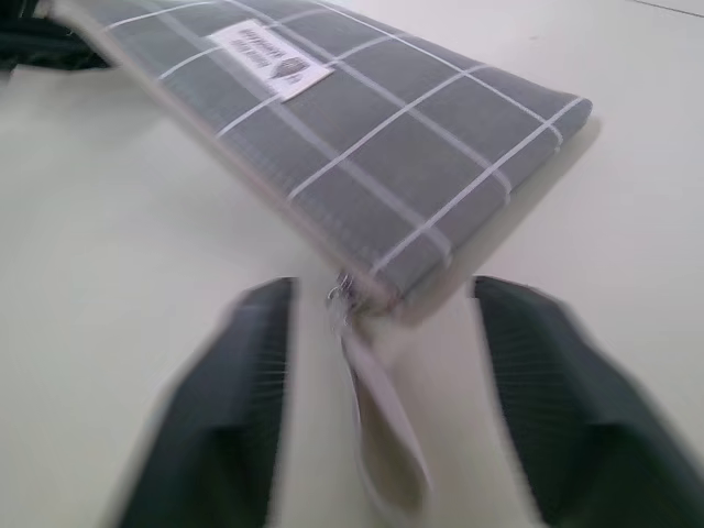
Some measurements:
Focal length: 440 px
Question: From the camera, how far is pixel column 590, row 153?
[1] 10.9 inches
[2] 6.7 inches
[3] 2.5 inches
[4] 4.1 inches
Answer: 2

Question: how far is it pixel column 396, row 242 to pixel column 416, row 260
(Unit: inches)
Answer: 0.3 inches

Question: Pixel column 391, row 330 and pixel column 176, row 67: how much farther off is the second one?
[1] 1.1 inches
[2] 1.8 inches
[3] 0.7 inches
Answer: 2

